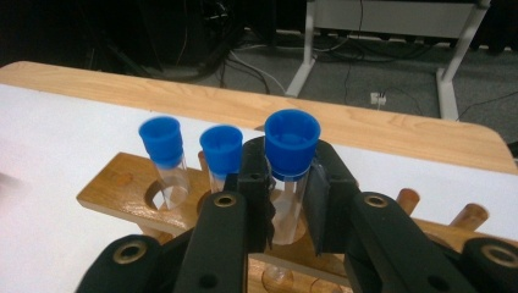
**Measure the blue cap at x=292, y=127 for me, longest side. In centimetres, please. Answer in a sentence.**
Taking its longest dimension, the blue cap at x=292, y=127 measures about 1.9 centimetres.

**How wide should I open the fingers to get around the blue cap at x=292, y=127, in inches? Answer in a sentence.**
The width of the blue cap at x=292, y=127 is 0.5 inches.

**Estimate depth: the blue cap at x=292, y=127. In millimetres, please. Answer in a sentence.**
From where the picture was taken, the blue cap at x=292, y=127 is about 74 millimetres away.

